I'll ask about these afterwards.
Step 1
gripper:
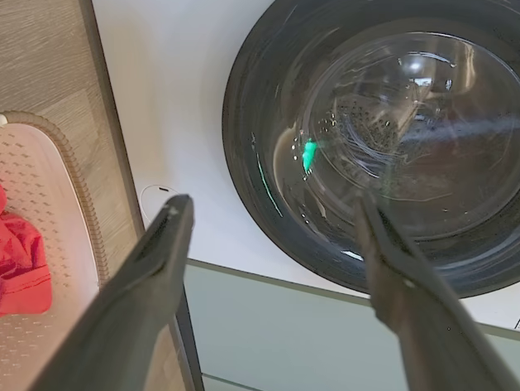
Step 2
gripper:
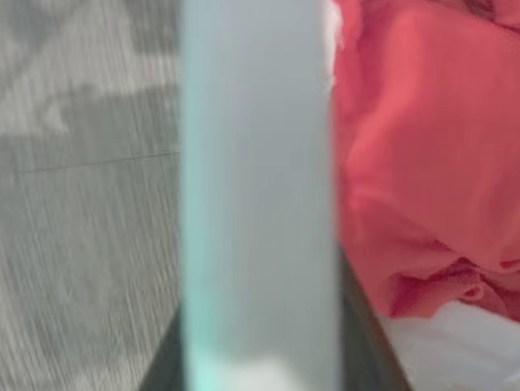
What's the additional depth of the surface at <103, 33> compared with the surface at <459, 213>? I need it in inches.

Approximately 1.5 inches

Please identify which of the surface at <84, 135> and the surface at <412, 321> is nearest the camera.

The surface at <412, 321>

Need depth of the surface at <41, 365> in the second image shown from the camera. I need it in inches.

Approximately 8.8 inches

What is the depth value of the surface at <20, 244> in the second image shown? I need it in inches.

Approximately 8.0 inches

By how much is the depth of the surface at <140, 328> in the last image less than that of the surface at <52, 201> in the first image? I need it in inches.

9.0 inches

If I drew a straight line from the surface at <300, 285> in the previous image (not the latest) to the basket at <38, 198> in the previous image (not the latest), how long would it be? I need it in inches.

Approximately 18.4 inches

